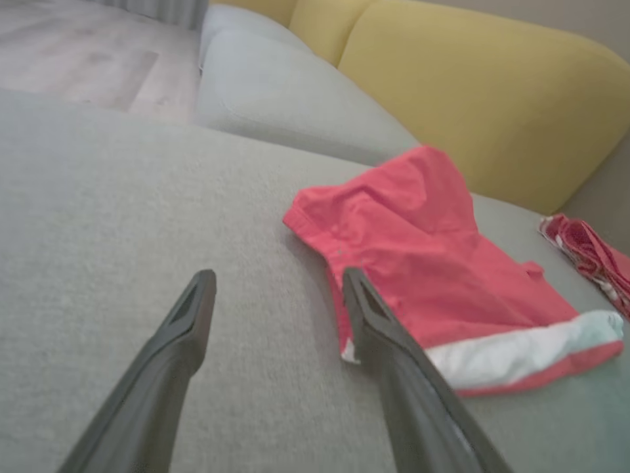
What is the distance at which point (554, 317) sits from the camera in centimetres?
29.7

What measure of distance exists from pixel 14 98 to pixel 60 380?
34.2 centimetres

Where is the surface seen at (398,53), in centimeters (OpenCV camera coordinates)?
(28.3, -63.1, 115.9)

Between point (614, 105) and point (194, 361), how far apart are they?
0.965 m

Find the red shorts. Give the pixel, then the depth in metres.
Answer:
[422,263], 0.231 metres

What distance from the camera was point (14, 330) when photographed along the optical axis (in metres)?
0.134

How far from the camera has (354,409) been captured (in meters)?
0.177

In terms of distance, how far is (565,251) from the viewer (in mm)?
475

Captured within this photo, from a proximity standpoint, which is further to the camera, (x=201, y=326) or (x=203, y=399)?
(x=203, y=399)

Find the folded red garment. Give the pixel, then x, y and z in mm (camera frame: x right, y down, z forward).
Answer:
(606,269), at (355, 41, 418)

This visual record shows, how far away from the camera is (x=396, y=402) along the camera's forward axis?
0.070 metres

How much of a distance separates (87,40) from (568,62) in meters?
2.299

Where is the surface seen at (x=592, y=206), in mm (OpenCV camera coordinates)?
(678, -73, 844)

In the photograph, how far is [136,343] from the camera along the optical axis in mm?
154

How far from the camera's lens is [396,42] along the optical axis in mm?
1183

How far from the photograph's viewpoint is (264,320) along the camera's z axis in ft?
0.637

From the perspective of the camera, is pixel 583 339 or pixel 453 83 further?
pixel 453 83

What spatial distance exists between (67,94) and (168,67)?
0.828 meters
